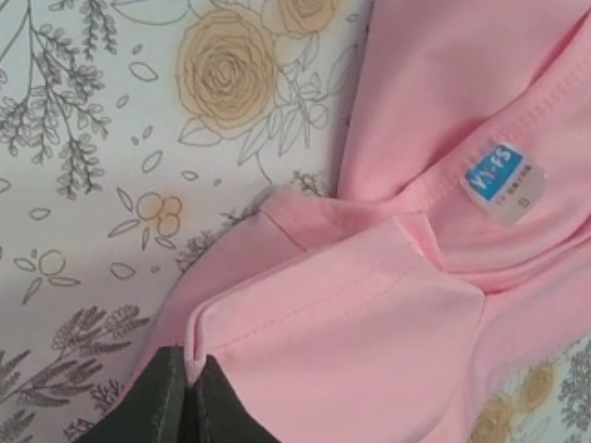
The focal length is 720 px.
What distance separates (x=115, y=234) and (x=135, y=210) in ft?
0.033

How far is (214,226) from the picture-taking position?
9.68 inches

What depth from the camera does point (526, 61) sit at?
276mm

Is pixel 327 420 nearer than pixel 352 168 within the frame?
Yes

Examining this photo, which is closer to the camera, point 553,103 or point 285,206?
point 285,206

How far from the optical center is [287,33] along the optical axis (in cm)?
25.0

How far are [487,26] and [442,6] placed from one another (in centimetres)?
1.8

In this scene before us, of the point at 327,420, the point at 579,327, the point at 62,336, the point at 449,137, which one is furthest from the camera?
the point at 579,327

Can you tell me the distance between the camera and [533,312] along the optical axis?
0.338 meters

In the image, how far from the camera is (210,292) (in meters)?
0.229

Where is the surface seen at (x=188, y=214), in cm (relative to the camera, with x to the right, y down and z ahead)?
(-3.6, -0.2, 23.8)

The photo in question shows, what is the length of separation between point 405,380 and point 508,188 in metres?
0.083

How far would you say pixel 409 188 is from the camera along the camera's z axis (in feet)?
0.909

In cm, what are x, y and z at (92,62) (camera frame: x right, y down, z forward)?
(-6.0, -4.7, 20.8)

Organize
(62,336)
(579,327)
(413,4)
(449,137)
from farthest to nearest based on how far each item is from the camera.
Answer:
(579,327) → (449,137) → (413,4) → (62,336)

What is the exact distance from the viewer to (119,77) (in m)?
0.214

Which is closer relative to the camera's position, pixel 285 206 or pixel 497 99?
pixel 285 206

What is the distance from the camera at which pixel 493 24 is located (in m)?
0.262

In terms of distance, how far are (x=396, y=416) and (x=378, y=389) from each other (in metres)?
0.016

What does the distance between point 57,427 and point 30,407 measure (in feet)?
0.042

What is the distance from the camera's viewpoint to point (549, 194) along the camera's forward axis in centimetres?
28.6

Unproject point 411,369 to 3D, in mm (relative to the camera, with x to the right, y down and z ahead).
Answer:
(40, 52, 253)

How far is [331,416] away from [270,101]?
10.9cm
